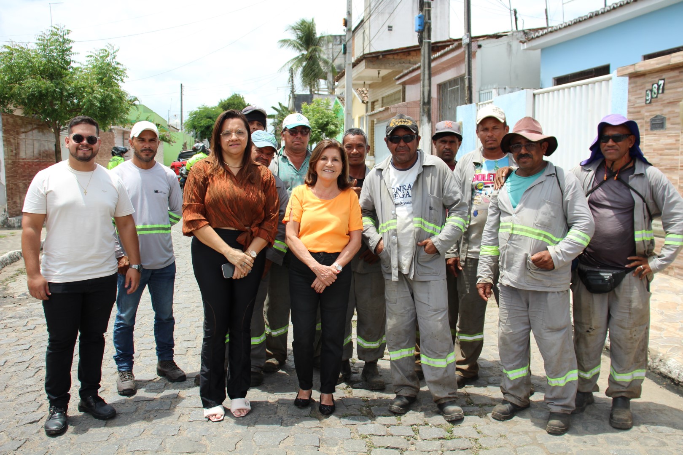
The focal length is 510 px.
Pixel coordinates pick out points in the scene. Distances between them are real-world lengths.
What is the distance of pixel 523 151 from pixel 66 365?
11.7 ft

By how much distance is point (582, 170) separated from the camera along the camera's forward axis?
379 cm

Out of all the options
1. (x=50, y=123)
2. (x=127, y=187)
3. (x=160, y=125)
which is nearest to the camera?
(x=127, y=187)

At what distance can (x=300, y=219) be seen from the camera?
3.75 meters

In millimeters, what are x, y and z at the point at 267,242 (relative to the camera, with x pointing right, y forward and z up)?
(-543, 3775, -110)

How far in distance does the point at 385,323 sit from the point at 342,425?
3.24 feet

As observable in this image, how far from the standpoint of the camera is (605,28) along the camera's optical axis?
1170cm

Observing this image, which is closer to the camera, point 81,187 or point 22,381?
point 81,187

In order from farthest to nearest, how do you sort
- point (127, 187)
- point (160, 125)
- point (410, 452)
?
point (160, 125), point (127, 187), point (410, 452)

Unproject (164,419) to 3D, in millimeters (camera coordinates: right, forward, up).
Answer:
(-1260, 3645, -1372)

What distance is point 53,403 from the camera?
11.7 ft

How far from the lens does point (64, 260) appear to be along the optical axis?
3.52m

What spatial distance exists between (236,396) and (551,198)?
266cm

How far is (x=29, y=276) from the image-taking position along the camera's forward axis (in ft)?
11.3

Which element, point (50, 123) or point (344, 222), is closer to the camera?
point (344, 222)

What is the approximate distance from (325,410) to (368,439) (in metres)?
0.45

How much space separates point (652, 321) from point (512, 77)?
11.1 meters

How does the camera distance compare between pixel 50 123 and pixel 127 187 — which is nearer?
pixel 127 187

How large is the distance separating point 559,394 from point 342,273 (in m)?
1.72

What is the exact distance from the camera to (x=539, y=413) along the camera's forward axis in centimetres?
374

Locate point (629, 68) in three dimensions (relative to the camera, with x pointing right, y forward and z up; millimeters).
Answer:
(3985, 7082, 2204)

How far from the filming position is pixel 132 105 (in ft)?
51.7

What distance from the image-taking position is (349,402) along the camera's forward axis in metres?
3.97
